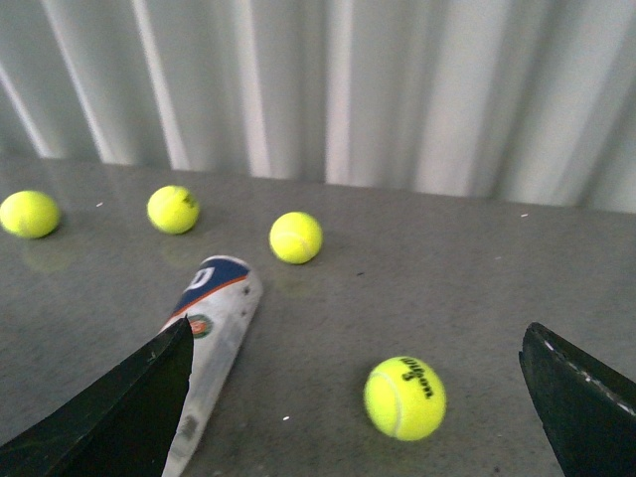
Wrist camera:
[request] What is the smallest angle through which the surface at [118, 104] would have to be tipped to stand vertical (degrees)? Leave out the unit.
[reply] 4
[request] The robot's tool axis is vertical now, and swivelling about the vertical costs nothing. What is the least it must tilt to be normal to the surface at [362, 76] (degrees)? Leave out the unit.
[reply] 88
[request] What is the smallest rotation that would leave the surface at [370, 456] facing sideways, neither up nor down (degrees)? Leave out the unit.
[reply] 90
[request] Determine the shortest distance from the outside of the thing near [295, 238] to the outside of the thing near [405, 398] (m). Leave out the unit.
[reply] 0.19
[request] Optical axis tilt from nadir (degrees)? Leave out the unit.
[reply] 53
